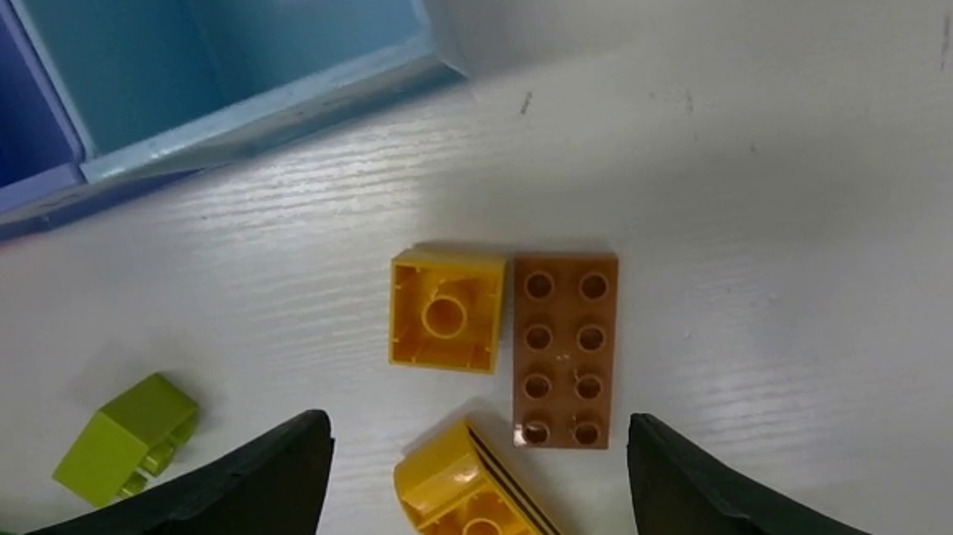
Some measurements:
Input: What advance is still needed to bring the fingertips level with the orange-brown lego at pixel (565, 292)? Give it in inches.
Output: 2.2in from the fingertips.
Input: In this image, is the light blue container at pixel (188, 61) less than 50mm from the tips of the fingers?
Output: no
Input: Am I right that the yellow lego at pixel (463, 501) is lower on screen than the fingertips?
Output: Yes.
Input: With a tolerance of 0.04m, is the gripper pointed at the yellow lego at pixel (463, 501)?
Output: no
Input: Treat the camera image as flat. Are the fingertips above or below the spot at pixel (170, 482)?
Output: The fingertips appear above the spot at pixel (170, 482) in the camera image.
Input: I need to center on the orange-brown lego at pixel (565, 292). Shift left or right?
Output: Pretty sure it's right.
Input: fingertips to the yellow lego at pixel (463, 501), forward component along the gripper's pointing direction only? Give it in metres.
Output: Roughly 0.012m.
